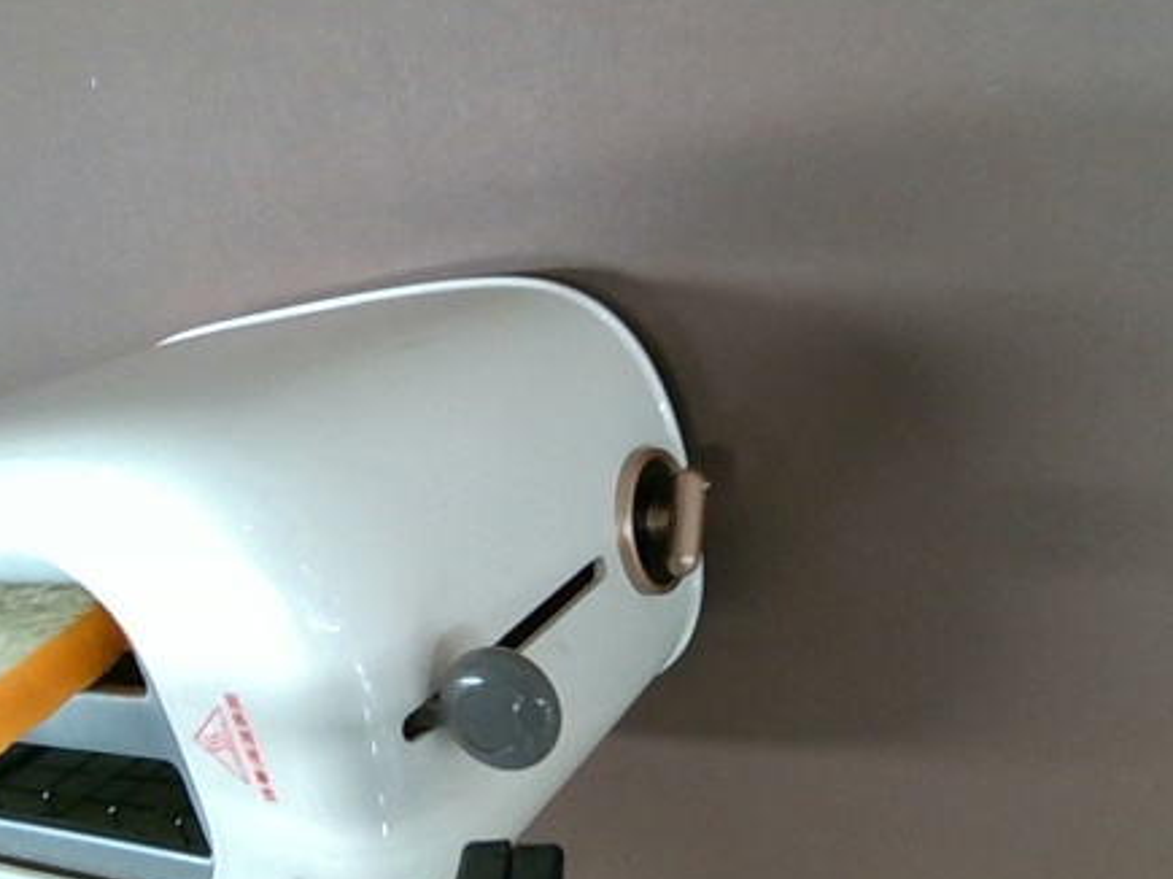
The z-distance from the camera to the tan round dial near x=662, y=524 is 27.7 cm.
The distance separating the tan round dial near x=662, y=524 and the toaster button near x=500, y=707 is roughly 9.9 cm.
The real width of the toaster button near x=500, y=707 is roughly 2.4 cm.
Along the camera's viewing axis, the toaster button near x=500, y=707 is 19.1 cm out.
